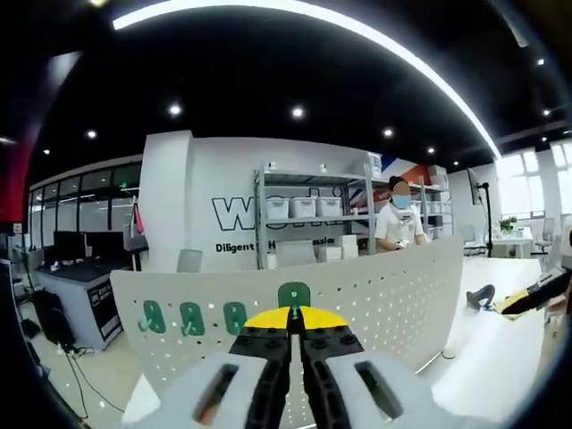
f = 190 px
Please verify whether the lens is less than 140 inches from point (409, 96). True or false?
true
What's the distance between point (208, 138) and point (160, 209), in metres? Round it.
My estimate is 1.26 metres.
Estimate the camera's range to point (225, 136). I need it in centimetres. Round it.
Approximately 255 centimetres.
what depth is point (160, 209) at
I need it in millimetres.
The camera is 1976 millimetres from point (160, 209).
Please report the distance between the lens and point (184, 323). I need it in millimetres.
Its depth is about 169 millimetres.
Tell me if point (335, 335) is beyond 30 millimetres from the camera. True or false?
true
